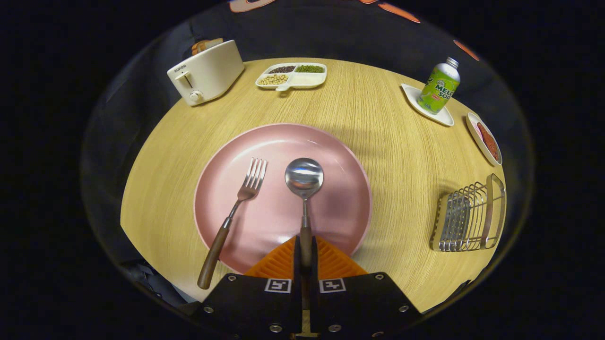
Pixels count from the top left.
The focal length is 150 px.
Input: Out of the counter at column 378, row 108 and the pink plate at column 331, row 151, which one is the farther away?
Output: The counter.
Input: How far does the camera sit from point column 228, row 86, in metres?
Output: 0.290 metres.
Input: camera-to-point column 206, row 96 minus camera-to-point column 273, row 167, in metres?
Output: 0.067 metres.
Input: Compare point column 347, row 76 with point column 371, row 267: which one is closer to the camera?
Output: Point column 371, row 267.
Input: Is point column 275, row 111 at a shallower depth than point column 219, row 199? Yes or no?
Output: No.
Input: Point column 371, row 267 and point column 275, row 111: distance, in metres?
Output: 0.311 metres.
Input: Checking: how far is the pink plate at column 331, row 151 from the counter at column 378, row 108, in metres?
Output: 0.163 metres.
